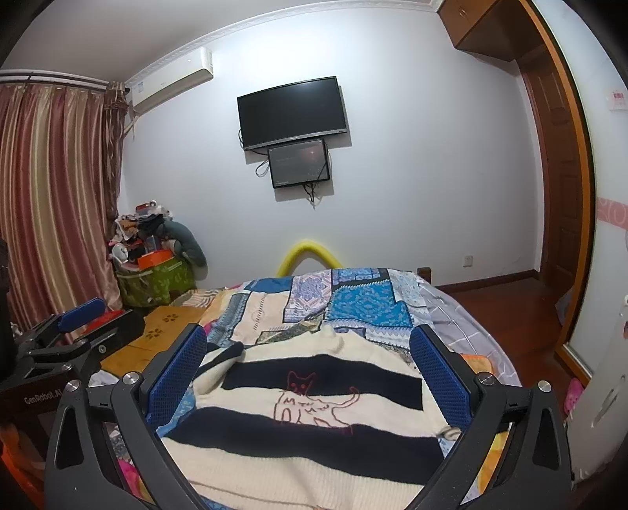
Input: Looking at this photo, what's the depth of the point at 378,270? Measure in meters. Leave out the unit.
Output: 0.95
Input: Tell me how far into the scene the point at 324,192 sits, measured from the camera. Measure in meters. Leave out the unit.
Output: 1.64
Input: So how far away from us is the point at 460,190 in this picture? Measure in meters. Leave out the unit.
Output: 1.49
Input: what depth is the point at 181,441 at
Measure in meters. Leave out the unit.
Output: 0.24
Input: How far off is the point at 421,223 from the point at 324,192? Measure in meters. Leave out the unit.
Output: 0.74
